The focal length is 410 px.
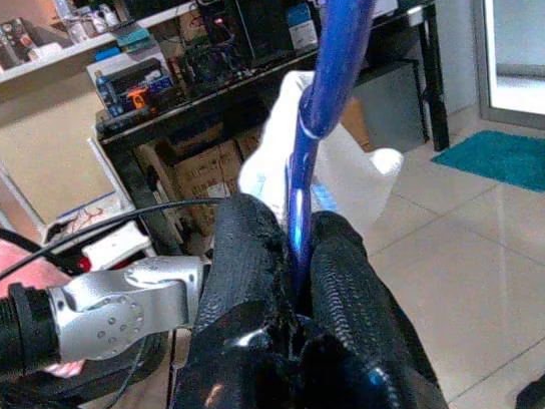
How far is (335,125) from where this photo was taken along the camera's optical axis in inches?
2.75

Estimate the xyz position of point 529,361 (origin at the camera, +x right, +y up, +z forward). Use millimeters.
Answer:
(555, -338, 906)

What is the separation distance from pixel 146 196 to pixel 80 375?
2.072ft

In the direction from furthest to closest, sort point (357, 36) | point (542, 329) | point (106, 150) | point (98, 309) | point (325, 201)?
point (106, 150), point (542, 329), point (98, 309), point (325, 201), point (357, 36)

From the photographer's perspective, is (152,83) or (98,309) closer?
(98,309)

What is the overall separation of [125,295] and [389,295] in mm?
270

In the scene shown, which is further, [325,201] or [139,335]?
[139,335]

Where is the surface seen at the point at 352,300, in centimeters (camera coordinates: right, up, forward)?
(1.2, -1.5, 6.4)

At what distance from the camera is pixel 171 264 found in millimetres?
337

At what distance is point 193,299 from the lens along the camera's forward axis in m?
0.33

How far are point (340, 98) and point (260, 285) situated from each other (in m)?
0.03

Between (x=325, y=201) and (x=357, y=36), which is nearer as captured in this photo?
(x=357, y=36)

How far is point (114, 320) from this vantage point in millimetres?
299

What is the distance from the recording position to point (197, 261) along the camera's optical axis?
1.133ft

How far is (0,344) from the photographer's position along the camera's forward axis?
0.26 metres

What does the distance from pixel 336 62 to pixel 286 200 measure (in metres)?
0.03

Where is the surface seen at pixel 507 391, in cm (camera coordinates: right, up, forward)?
(49.2, -39.1, 88.0)

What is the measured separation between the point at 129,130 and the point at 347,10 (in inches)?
49.66

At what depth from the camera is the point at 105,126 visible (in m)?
1.32

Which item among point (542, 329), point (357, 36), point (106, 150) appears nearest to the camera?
point (357, 36)

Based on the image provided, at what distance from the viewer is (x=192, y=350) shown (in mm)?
62

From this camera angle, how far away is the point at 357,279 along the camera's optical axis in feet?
0.23

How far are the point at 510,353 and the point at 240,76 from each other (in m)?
1.04
